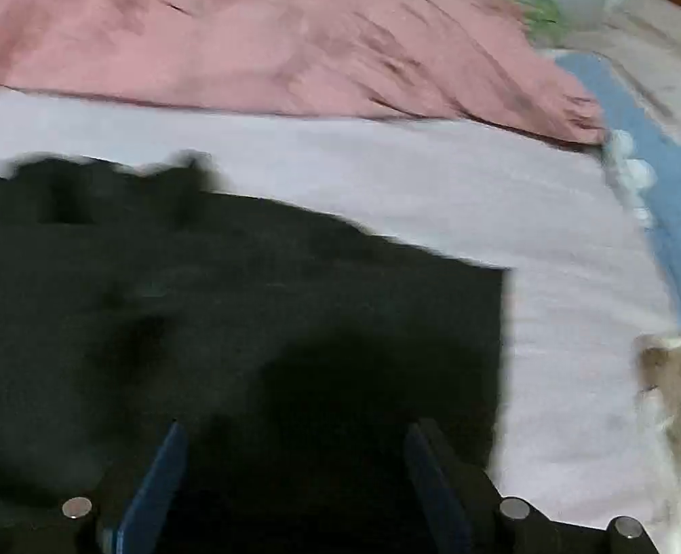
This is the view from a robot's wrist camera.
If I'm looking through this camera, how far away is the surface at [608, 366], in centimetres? 26.5
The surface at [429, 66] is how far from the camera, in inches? 16.0
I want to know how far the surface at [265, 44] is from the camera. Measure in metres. 0.376
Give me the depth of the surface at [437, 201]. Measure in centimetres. 34.9
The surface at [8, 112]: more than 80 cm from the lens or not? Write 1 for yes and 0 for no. 0
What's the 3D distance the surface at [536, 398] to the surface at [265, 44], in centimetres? 39.6
